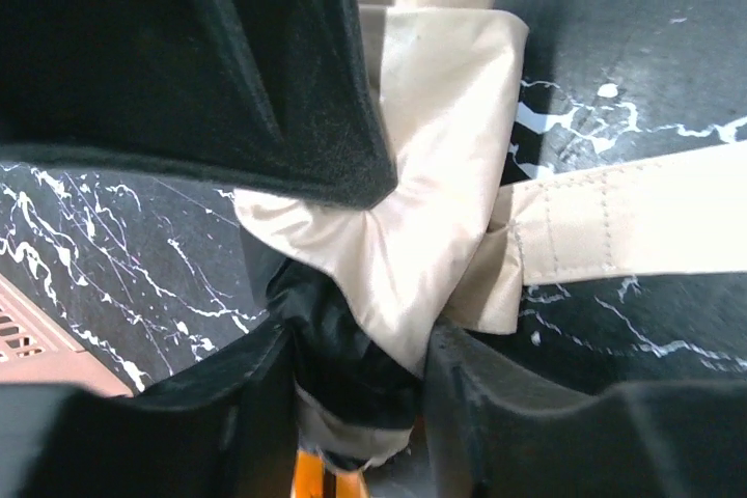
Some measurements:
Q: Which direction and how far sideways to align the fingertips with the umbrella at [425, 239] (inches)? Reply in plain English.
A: With respect to the gripper tips, the lateral displacement of the umbrella at [425, 239] is 0.7in right.
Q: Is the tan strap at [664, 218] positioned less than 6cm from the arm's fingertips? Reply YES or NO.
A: NO
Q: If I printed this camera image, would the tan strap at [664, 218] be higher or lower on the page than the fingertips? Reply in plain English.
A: The tan strap at [664, 218] is higher in the camera image.
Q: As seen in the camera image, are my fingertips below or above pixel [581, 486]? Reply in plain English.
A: In the camera image, the fingertips are above pixel [581, 486].
